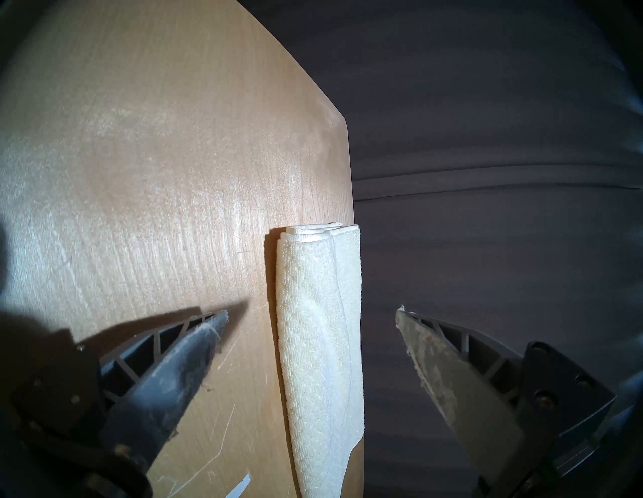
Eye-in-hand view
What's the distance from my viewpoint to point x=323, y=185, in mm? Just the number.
304
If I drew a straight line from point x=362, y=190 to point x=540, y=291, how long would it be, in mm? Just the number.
748
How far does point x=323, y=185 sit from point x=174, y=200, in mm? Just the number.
210
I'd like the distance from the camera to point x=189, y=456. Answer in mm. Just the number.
110
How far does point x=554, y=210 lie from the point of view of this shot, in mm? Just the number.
708
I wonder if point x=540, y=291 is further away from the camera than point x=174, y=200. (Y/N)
Y
